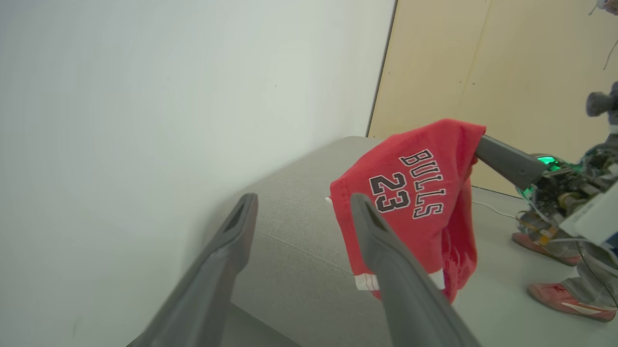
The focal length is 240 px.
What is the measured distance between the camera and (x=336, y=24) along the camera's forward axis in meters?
0.935

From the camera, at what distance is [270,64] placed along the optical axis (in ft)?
2.182

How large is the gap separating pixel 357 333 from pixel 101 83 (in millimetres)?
585

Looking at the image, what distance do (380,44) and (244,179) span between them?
4.445 feet

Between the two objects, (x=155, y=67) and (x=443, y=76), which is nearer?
(x=155, y=67)

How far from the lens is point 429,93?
165.2 centimetres

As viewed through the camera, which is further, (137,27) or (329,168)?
(329,168)

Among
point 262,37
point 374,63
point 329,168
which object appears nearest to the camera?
point 262,37

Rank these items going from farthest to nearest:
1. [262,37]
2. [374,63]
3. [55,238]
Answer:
1. [374,63]
2. [262,37]
3. [55,238]

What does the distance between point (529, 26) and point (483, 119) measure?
0.585 metres

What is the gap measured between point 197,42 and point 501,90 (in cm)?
178.0

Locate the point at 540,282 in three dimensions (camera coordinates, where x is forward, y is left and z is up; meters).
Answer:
(0.851, -0.881, -0.439)

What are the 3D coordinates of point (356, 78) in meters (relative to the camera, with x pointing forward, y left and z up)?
(1.324, -0.265, 0.502)

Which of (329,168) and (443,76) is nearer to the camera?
(329,168)

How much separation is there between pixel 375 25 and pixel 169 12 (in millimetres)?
1259

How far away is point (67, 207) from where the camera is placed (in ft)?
1.134

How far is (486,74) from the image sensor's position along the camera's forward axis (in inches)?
58.23

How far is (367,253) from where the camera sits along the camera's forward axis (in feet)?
0.285

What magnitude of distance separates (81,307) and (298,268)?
1.311 ft

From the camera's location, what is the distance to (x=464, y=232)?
216mm

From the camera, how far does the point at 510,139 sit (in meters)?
1.486

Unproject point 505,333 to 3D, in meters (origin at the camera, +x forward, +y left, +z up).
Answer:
(0.659, -0.577, -0.489)

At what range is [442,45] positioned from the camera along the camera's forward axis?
1546 millimetres
